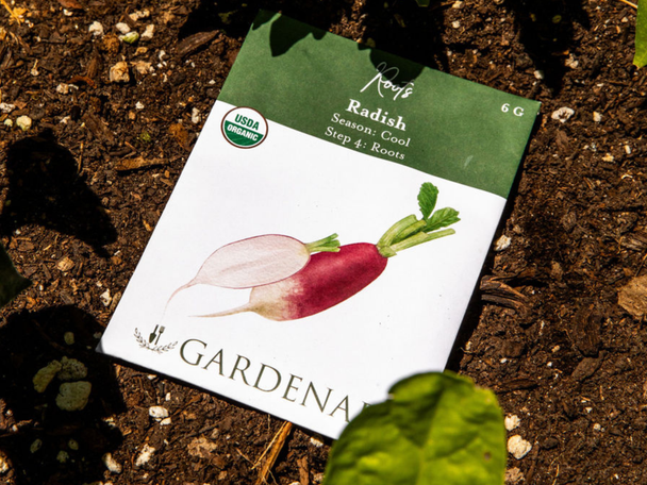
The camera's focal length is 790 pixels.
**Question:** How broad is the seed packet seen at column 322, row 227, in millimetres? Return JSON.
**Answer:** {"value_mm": 87}

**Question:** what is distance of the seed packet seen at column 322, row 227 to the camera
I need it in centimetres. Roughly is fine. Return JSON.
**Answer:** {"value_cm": 21}

